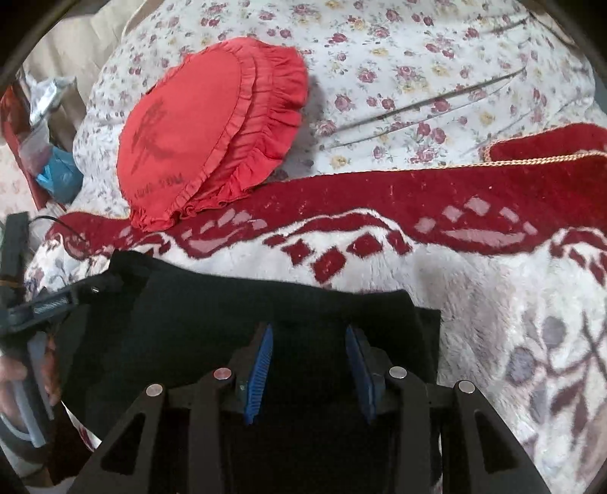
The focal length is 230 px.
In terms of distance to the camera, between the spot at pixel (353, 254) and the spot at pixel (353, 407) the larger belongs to the spot at pixel (353, 254).
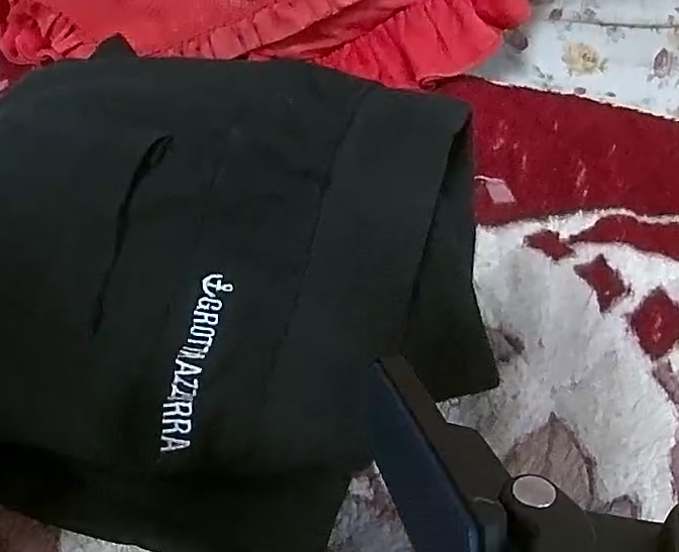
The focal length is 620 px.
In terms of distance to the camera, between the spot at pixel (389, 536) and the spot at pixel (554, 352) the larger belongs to the spot at pixel (554, 352).
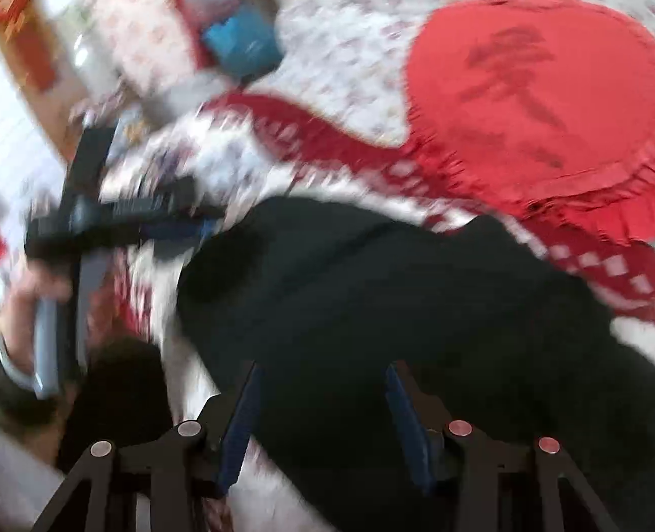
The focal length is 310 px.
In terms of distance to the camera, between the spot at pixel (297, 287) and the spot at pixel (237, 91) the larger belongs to the spot at pixel (237, 91).
